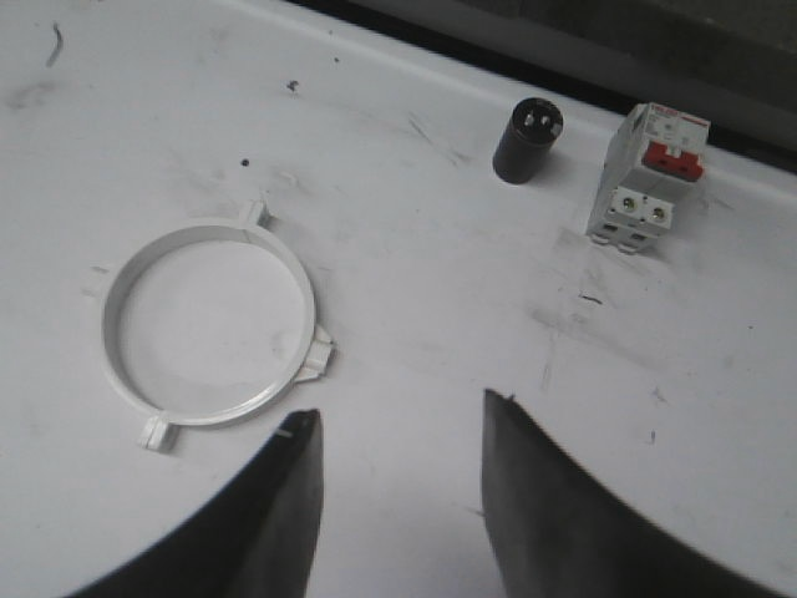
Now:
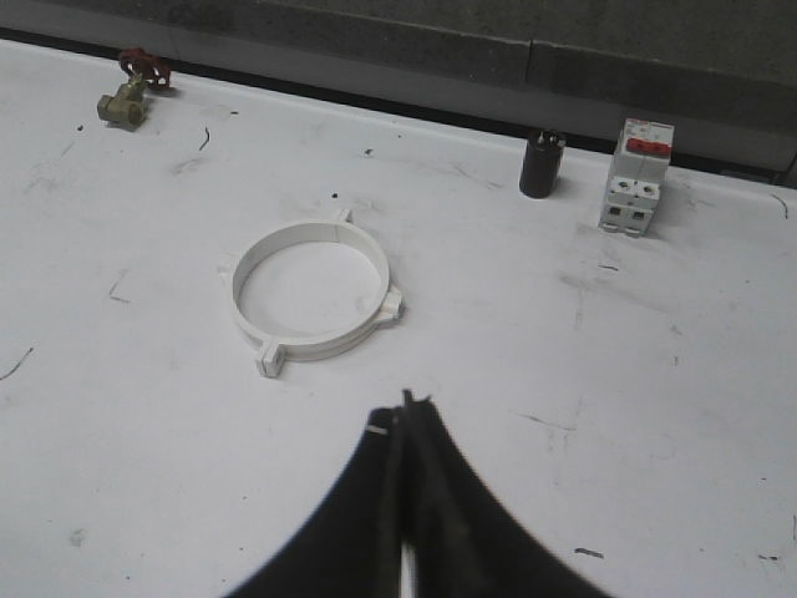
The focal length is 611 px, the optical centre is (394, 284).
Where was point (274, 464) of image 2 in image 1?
hidden
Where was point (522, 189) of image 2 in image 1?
[496, 169]
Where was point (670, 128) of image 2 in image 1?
[705, 126]
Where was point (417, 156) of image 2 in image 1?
[361, 98]
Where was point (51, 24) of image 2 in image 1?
out of view
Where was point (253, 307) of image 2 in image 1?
[135, 343]
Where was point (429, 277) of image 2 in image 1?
[367, 303]
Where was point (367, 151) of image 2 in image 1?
[291, 84]
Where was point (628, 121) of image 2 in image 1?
[651, 108]
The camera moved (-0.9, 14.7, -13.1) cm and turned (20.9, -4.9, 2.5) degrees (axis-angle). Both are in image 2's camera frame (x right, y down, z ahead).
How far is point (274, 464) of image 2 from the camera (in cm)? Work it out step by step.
Same point in image 1: hidden, so can't triangulate
Estimated depth ~ 38.0 cm
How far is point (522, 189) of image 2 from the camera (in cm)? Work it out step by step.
Same point in image 1: (496, 169)
Lens distortion: small
Corrected for the turn = (496, 169) rotated by (-20.9, 4.9, -2.5) degrees = (551, 389)
Shift in y = 389 - 189 = 200 px
Pixels from centre = 389 - 284 = 105 px
Depth = (focal length * move down - pixels from centre * move ahead) / shift = (611 * 14.7 - 105 * (-13.1)) / 200 = (8981.7 - (-1375.5)) / 200 = 10357.2 / 200 = 51.8 cm
